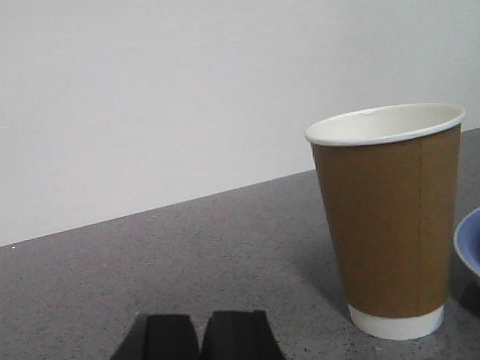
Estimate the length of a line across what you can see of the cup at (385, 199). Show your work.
Real size ~ 15.0 cm
Opposite edges: (385, 107), (385, 338)
Apparent size = 338 - 107 = 231 px
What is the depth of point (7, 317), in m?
0.452
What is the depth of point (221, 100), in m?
0.656
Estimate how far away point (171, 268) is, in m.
0.481
